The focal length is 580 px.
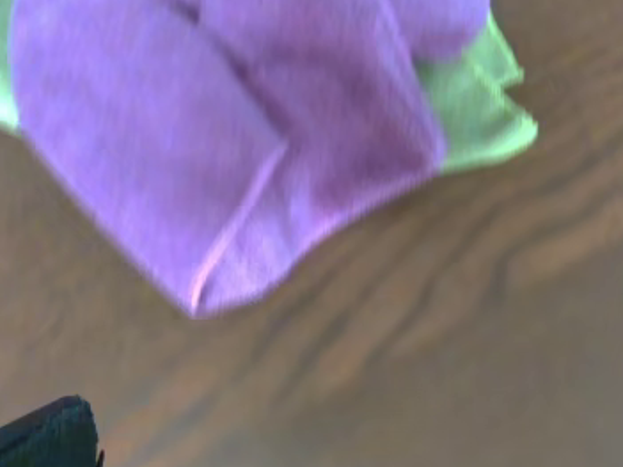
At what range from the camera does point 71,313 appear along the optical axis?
0.29m

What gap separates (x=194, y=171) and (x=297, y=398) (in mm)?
114

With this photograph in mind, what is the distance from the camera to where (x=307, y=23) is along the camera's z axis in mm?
256

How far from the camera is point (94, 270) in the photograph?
296 mm

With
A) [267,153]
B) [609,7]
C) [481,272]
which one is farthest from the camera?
[609,7]

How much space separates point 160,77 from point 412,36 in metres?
0.12

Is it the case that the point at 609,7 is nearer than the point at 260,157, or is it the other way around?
the point at 260,157

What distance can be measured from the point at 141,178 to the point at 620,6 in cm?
28.3

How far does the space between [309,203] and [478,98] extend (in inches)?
4.15

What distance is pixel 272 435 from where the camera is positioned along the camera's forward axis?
268 mm

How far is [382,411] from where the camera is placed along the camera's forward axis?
268 millimetres

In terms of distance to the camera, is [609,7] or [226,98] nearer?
[226,98]

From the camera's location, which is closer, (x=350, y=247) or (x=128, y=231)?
(x=128, y=231)

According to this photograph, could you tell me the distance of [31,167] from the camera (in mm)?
314

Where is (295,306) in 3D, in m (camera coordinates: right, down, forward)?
(-0.007, 0.036, 0.284)

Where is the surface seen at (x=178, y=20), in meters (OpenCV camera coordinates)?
(-0.060, -0.098, 0.273)

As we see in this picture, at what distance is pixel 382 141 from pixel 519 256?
9.3 centimetres

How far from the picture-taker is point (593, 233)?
0.932ft

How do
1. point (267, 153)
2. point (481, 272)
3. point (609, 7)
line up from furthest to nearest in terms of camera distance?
1. point (609, 7)
2. point (481, 272)
3. point (267, 153)

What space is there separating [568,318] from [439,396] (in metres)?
0.08

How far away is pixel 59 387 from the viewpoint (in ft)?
0.92

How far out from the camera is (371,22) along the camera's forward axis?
0.811ft

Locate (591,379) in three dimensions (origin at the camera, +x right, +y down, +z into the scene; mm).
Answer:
(136, 70, 264)
